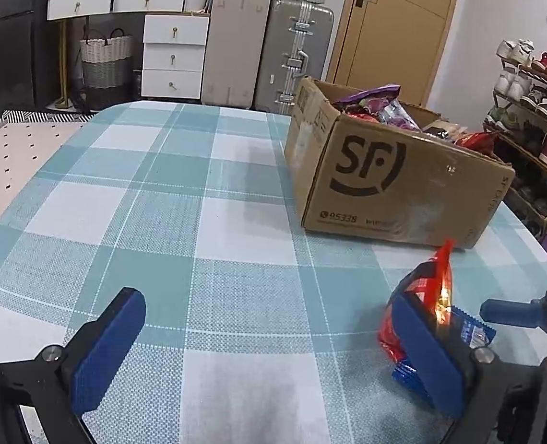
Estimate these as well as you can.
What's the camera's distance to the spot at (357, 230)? Looks like 0.25 m.
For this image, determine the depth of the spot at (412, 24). It's about 1.79 m away.
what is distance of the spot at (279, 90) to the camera Estimated at 1.56 m.
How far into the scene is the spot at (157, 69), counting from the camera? Its depth is about 1.41 m.
